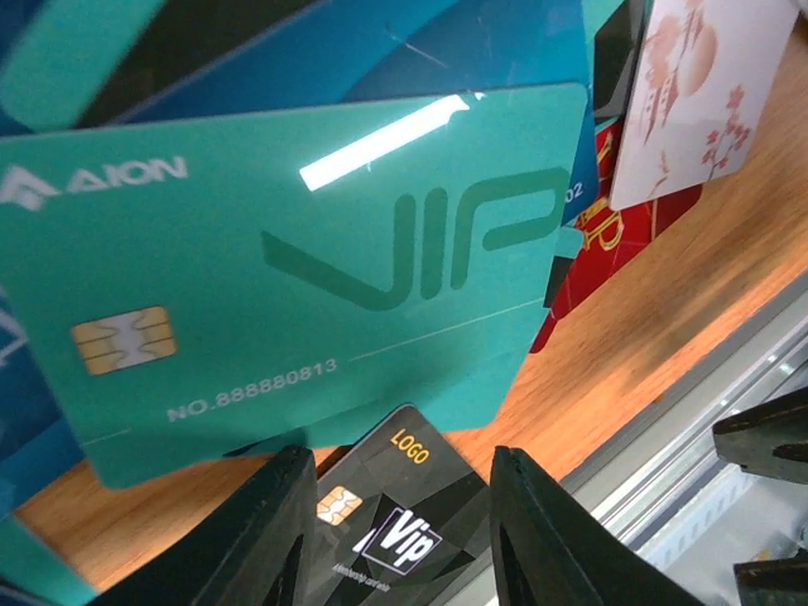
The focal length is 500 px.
Camera's view: is leftward or rightward the way to push the black VIP credit card at <402, 508> so it ends up touching the teal card at <236, 280>?
[A] rightward
[B] leftward
Answer: [B] leftward
Does dragging the teal card at <236, 280> rightward take it away from the middle of the image?
[A] no
[B] yes
Answer: [A] no
